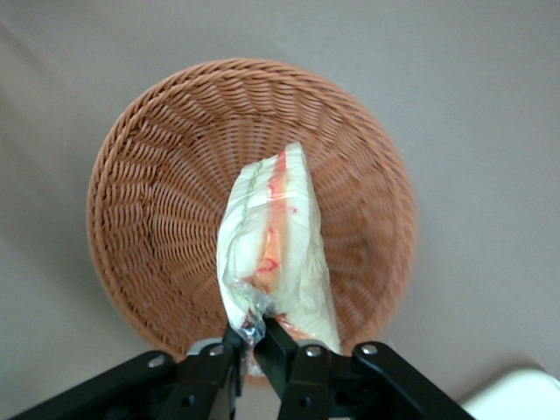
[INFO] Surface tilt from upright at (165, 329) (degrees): 32
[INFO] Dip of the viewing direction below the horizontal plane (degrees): 77
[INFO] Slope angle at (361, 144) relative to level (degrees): 64
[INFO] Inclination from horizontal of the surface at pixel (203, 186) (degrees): 3
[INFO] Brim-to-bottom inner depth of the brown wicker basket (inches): 1.9
